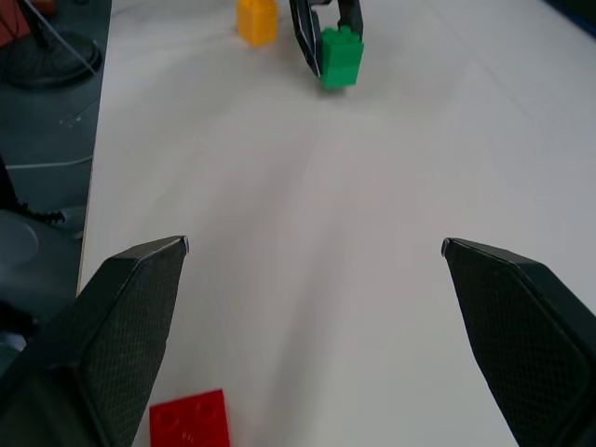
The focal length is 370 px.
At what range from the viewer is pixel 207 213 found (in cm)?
25.0

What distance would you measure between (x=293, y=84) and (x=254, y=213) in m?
0.154

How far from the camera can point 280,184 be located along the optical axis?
0.885 feet

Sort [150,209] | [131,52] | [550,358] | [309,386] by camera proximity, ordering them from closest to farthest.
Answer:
[550,358], [309,386], [150,209], [131,52]

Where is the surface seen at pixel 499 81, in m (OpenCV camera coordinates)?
(0.219, -0.151, 0.386)

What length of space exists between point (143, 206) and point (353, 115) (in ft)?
0.622

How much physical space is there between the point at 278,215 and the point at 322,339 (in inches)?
3.50

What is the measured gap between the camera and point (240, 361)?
7.62 inches

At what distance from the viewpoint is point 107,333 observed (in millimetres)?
58

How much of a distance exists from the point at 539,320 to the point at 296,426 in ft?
0.485

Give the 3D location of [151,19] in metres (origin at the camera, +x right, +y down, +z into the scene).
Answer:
(-0.158, -0.228, 0.406)

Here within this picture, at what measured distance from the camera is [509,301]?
0.071 m

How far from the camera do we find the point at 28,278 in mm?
344

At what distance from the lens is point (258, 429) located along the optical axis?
0.175 m

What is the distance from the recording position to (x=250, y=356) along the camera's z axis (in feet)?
0.642

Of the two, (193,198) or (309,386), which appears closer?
(309,386)

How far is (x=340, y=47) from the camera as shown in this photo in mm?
297

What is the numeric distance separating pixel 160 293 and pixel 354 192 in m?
0.208

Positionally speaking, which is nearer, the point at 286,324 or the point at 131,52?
the point at 286,324

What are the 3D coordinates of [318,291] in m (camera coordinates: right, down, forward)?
(0.016, 0.041, 0.222)

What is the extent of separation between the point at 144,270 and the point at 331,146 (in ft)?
0.793

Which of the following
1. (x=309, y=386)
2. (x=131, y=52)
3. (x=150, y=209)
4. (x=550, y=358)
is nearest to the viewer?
(x=550, y=358)

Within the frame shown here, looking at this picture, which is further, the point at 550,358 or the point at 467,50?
the point at 467,50
